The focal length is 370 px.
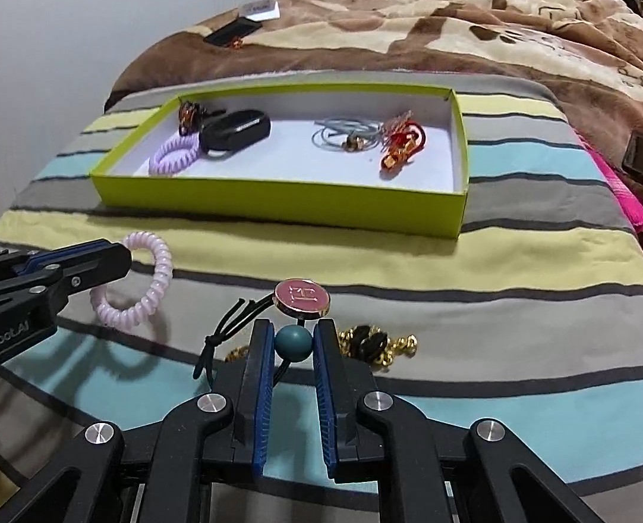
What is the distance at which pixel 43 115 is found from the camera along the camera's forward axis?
108.7cm

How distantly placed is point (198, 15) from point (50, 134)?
941mm

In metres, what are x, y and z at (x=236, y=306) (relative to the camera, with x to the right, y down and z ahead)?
(-0.043, 0.023, 0.183)

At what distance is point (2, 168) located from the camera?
1.022 metres

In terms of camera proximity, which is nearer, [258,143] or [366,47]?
[258,143]

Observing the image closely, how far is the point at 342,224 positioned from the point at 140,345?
0.135 metres

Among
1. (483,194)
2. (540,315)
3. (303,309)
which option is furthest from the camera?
(483,194)

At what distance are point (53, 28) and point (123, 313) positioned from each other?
156.0 centimetres

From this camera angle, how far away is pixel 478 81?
1.138 feet

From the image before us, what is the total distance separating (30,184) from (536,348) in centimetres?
50.0

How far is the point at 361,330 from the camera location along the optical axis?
15.9 cm

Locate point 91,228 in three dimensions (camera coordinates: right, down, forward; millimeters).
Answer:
(-185, -25, 253)

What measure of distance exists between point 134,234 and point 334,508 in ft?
0.542

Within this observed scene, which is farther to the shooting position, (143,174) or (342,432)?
(143,174)

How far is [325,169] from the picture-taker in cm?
26.1

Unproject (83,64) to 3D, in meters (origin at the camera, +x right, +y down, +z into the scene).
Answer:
(-0.987, -0.820, 1.129)

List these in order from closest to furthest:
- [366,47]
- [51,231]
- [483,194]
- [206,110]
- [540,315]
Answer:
[540,315] < [483,194] < [51,231] < [206,110] < [366,47]

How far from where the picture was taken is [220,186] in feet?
0.713

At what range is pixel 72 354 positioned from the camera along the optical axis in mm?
173

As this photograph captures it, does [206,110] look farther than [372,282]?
Yes

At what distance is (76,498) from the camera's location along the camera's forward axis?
43 millimetres

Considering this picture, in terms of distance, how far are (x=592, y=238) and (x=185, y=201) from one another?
0.893 feet

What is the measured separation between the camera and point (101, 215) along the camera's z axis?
0.261 metres
